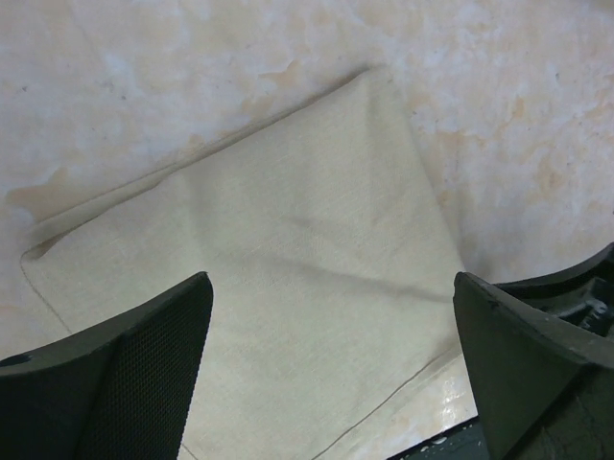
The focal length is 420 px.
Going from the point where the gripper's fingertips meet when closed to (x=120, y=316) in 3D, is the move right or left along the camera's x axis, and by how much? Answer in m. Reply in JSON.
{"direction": "left", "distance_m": 0.056}

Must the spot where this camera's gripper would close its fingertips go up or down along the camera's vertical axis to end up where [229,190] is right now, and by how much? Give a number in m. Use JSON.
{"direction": "up", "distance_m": 0.044}

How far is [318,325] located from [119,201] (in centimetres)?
15.3

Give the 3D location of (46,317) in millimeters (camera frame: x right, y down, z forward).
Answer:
(-140, 47, 230)

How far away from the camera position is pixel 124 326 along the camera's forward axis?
0.317ft

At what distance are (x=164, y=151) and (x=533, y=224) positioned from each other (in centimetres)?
32.4

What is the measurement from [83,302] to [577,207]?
42.9cm

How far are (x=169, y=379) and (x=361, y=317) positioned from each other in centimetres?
21.4

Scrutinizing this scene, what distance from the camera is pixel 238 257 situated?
0.27m

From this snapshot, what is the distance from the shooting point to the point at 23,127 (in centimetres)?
21.5

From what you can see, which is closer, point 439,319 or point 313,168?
point 313,168

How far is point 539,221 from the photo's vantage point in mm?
377

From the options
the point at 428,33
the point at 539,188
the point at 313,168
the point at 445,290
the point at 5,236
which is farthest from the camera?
the point at 539,188

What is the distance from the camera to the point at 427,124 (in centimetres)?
31.2

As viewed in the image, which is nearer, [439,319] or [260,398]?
[260,398]

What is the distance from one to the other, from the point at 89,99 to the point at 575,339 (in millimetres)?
240

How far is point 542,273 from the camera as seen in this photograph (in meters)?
0.39

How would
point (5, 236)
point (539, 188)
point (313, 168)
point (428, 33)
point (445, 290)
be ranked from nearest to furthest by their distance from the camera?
point (5, 236) < point (313, 168) < point (428, 33) < point (445, 290) < point (539, 188)

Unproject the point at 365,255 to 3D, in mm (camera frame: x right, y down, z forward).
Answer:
(43, 19, 304)

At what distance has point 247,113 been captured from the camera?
0.846 feet

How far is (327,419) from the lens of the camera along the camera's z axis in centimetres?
31.1

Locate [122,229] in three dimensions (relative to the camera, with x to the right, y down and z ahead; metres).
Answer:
(-0.103, 0.000, 0.239)

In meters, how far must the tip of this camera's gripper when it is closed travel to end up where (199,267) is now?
0.13

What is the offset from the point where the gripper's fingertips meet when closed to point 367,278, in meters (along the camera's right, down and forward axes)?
(0.036, 0.017, 0.159)

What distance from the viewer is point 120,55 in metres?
0.23

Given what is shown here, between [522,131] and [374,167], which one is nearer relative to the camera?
[374,167]

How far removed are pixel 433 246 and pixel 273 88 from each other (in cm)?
17.2
